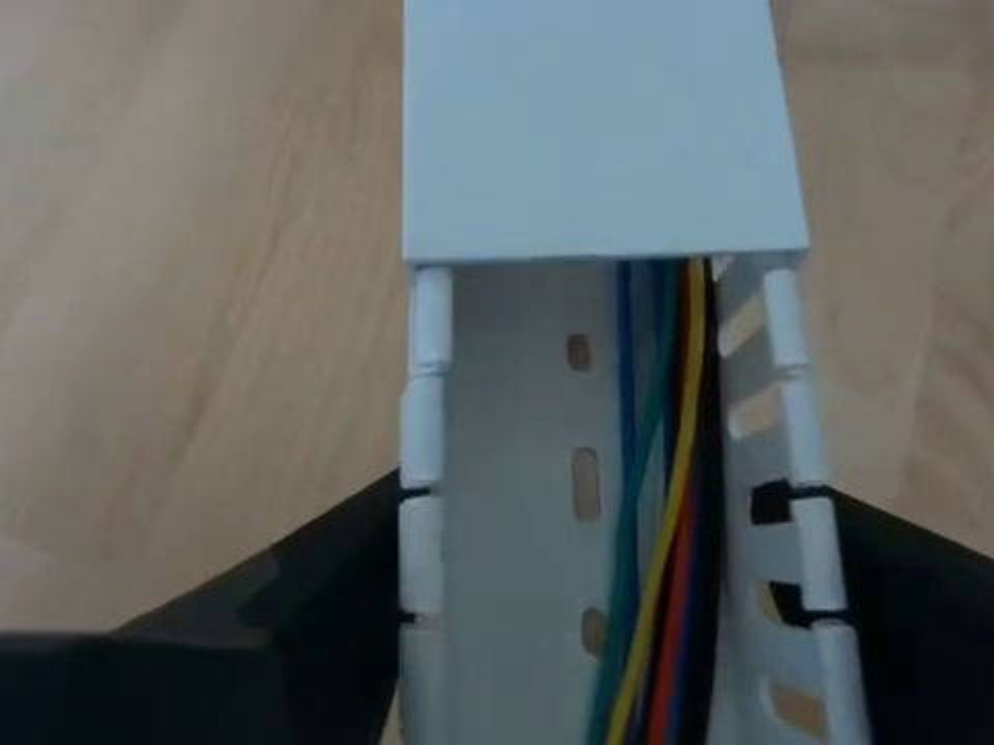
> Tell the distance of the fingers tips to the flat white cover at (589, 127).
0.056 meters
